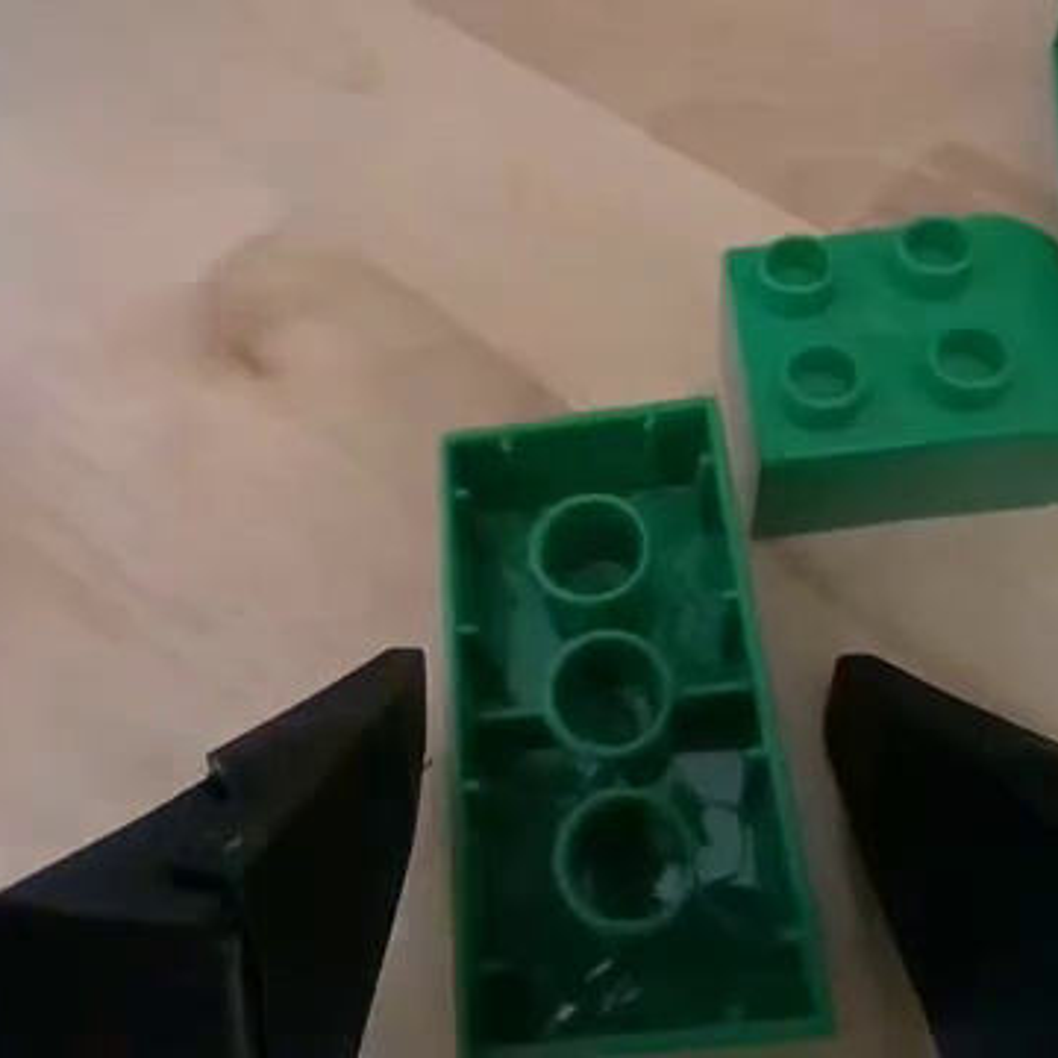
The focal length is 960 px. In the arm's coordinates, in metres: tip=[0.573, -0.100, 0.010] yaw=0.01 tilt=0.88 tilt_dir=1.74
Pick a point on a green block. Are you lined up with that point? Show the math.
Green block: at (586, 686)
Spot straight below the gripper: (645, 703)
Error right in the picture ~ -0.004 m
Error up in the picture ~ -0.004 m
Picture right, in the arm's axes = (cos(yaw), sin(yaw)) = (cos(0.01), sin(0.01)) = (1.000, 0.010)
Picture up, in the arm's axes = (-sin(yaw), cos(yaw)) = (-0.010, 1.000)
Move = error right * picture right + error up * picture up = -0.004 * (1.000, 0.010) + (-0.004) * (-0.010, 1.000) = (-0.004, -0.004) m
New position = tip + move = (0.573, -0.100) + (-0.004, -0.004) = (0.569, -0.104) m
Distance to move = sqrt((-0.004)**2 + (-0.004)**2) = 0.006 m
Lined up (within 0.02 m)? 0.006 < 0.02, so yes
